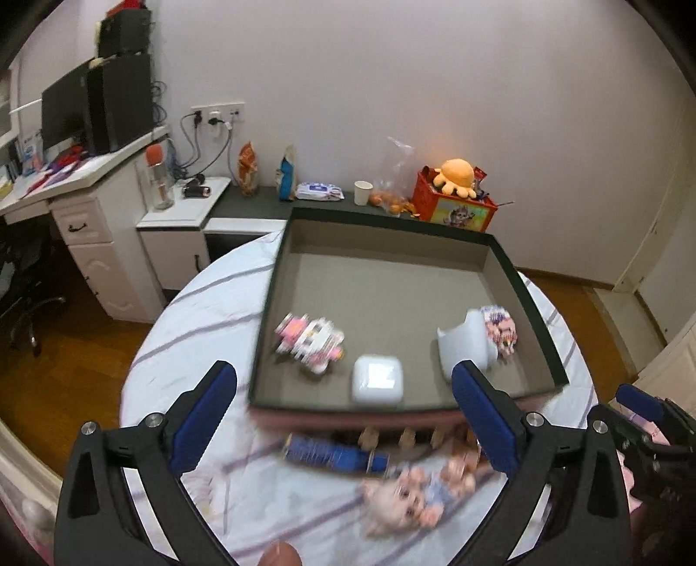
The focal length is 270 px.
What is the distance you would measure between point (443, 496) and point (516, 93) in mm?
1403

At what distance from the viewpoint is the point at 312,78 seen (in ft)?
2.617

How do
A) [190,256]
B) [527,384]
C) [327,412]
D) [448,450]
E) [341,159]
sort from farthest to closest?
[341,159]
[190,256]
[527,384]
[448,450]
[327,412]

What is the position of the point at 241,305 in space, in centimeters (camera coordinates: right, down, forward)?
(-10.4, 1.9, 26.4)

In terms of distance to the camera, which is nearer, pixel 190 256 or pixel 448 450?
pixel 448 450

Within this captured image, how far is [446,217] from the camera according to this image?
1.005 meters

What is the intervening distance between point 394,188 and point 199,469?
1115 mm

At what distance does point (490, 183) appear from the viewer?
111.4 cm

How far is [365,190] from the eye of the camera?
103.1 cm

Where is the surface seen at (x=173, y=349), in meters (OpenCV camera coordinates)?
(-0.159, 0.060, 0.214)

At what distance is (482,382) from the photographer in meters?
0.086

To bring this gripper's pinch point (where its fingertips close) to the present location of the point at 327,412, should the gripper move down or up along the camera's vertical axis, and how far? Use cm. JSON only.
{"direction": "down", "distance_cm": 4.3}

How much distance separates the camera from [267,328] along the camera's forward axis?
21.2cm

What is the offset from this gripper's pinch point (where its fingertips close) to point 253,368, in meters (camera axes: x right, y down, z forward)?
(-0.058, 0.019, 0.035)

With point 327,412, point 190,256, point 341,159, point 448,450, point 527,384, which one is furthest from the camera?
point 341,159

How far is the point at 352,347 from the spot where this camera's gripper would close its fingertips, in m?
0.117

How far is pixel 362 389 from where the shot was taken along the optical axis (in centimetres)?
19.9

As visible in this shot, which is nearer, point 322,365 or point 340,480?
point 340,480

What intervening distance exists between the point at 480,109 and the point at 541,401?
3.885 feet

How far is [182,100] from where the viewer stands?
2.563 feet

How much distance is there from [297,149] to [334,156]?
16.0cm

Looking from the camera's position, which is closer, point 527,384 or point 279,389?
point 279,389

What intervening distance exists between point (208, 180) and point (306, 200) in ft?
1.549

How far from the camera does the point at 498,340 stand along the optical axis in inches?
9.73

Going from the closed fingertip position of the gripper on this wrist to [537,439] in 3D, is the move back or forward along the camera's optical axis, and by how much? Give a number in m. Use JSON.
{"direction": "back", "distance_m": 0.078}

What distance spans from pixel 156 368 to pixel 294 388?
133 mm

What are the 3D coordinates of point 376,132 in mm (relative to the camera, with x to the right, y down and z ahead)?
(146, -633, 964)
